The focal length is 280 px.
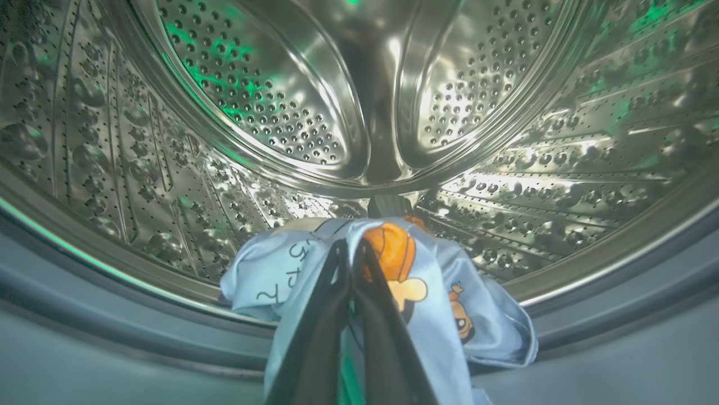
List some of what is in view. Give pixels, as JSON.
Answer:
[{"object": "clothes", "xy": [432, 320]}, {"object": "grey seal", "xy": [112, 320]}]

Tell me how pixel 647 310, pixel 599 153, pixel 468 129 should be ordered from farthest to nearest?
pixel 468 129
pixel 599 153
pixel 647 310

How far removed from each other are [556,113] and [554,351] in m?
0.279

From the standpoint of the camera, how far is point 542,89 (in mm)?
323

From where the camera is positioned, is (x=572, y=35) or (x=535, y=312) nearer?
(x=535, y=312)

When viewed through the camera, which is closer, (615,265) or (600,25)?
(615,265)

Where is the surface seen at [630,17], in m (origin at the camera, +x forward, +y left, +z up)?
(0.237, -0.251, 0.166)

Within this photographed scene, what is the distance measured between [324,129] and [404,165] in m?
0.126

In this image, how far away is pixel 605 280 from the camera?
13.0cm

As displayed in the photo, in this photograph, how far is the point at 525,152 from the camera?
12.78 inches

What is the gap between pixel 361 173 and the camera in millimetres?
412

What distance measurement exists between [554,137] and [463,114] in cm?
10.8

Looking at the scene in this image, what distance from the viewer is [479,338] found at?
12.1 cm

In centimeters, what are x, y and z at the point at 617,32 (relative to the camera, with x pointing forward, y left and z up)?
(25.1, -25.0, 15.9)

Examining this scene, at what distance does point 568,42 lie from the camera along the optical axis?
0.294 metres

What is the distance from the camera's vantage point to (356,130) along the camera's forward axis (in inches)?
15.16

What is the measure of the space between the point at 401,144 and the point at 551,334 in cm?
29.3

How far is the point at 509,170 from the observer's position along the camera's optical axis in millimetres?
331
